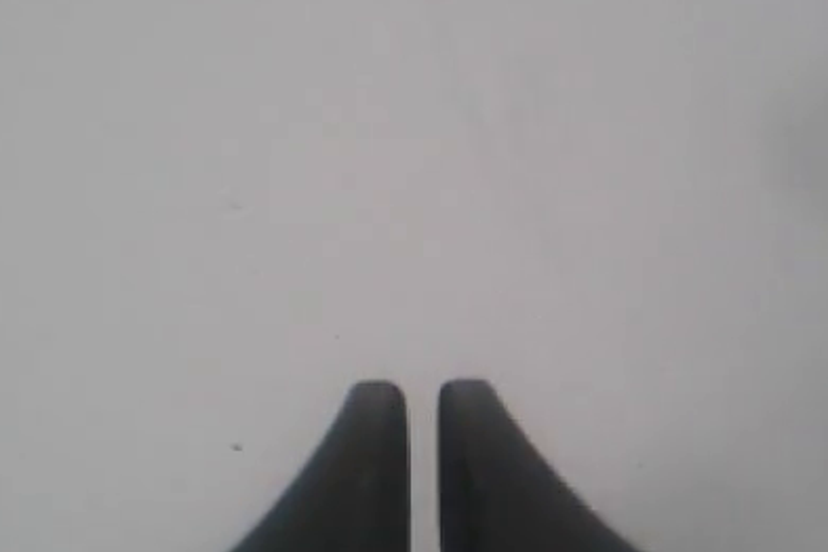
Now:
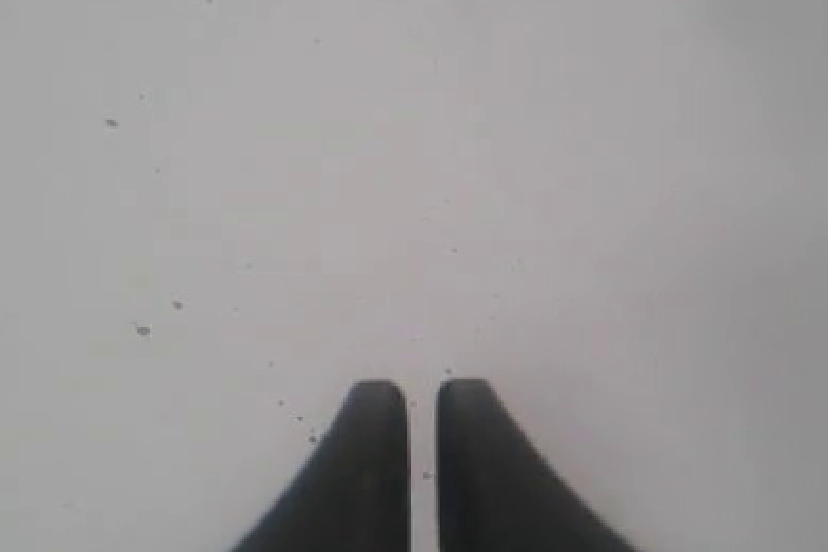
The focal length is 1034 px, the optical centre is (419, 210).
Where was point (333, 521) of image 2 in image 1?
on the gripper
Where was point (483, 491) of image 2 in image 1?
on the gripper
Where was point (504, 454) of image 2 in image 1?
on the gripper
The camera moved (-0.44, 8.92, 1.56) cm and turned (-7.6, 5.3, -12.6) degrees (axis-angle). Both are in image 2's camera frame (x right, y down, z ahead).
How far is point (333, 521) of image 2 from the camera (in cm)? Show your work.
Match in image 1: it moves with the camera, so can't triangulate
Depth ≈ 8.2 cm
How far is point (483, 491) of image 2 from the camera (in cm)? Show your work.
Match in image 1: it moves with the camera, so can't triangulate
Depth ≈ 8.8 cm
